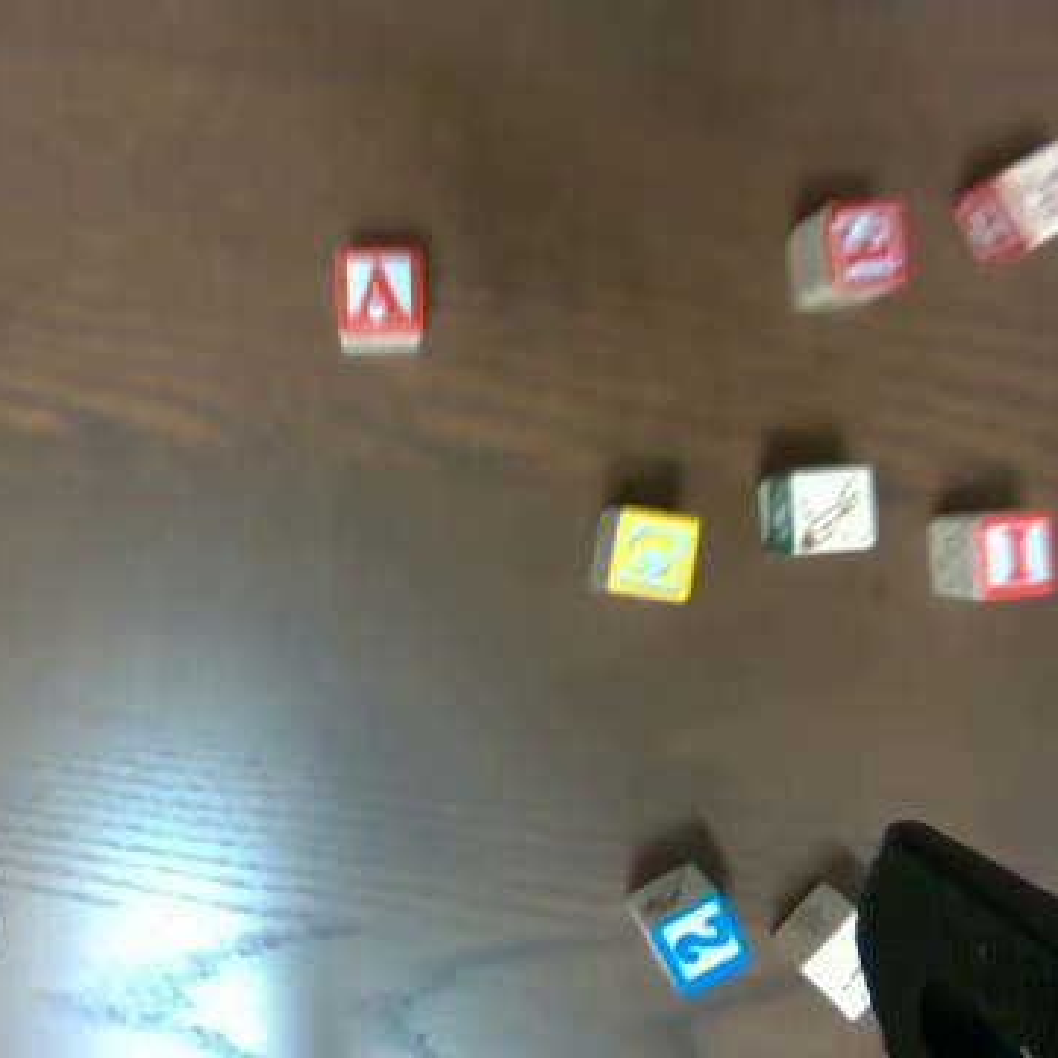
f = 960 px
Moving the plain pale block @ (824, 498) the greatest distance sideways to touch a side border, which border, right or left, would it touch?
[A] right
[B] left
[B] left
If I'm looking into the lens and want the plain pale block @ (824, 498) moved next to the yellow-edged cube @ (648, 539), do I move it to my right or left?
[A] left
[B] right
[B] right
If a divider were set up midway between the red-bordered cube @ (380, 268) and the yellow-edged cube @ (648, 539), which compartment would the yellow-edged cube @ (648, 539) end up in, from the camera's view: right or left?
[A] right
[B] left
[A] right
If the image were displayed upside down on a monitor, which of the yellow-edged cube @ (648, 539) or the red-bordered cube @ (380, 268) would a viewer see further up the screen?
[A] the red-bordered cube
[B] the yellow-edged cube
[B] the yellow-edged cube
